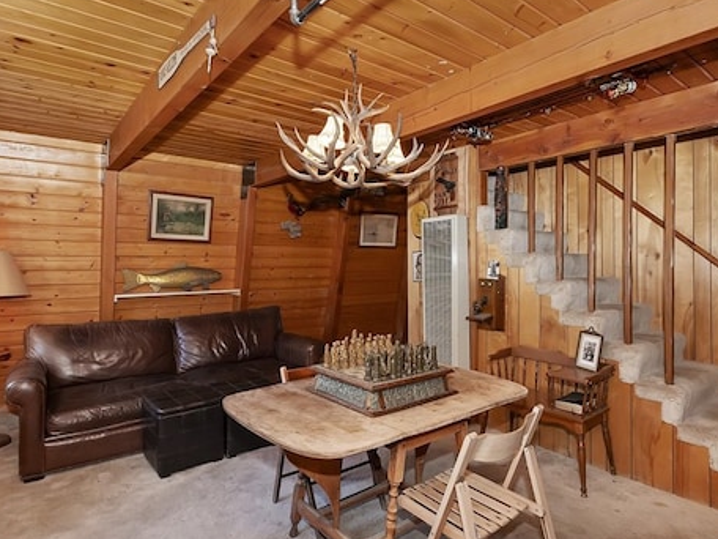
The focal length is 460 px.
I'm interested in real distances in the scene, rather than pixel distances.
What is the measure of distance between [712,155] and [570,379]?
2.02 meters

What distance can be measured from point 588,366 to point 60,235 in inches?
171

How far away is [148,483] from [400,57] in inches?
114

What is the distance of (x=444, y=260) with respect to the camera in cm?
382

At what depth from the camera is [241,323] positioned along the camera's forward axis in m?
4.54

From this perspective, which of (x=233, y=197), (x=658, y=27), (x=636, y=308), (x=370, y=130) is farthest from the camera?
(x=233, y=197)

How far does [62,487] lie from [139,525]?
777 mm

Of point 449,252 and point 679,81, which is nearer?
point 679,81

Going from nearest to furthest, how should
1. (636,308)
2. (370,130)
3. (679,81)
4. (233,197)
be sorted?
(370,130) → (679,81) → (636,308) → (233,197)

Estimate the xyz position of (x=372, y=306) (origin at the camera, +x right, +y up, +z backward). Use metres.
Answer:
(0.20, -0.52, -6.53)

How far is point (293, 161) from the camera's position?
389cm

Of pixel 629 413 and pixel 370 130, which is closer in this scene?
pixel 370 130

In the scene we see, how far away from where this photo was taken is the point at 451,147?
152 inches

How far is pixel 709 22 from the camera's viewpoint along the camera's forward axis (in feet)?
5.04

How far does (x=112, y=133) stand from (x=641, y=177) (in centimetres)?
423

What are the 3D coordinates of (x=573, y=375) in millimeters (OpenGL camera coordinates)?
(1378, -679, -2879)

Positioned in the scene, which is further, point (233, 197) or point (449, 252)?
point (233, 197)

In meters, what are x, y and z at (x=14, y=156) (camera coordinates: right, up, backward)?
(-2.73, 0.90, -3.86)

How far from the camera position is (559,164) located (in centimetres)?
333

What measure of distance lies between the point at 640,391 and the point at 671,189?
1.29 meters

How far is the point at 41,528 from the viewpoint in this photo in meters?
2.48

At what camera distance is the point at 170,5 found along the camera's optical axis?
1925mm

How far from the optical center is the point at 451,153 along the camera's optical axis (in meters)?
3.87
